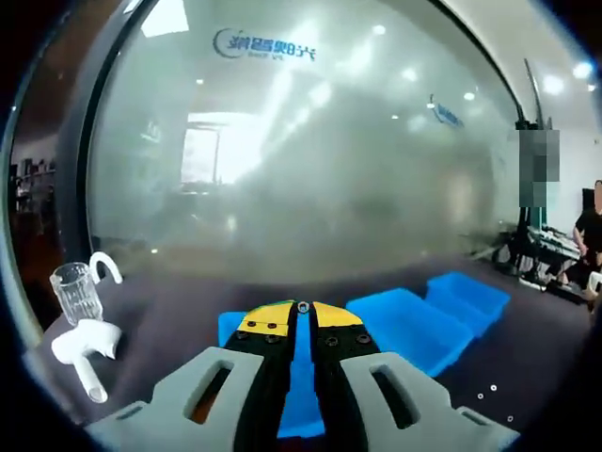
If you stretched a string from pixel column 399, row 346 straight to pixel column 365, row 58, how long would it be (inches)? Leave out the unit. 25.1
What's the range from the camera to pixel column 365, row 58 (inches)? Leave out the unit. 15.3
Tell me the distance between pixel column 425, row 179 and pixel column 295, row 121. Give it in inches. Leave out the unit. 16.0
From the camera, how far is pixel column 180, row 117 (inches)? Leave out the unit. 12.6
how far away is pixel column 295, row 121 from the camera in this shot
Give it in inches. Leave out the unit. 15.1
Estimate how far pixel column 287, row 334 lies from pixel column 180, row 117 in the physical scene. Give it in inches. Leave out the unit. 17.5
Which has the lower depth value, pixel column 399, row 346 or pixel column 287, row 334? pixel column 287, row 334
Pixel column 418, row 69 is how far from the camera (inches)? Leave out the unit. 17.3
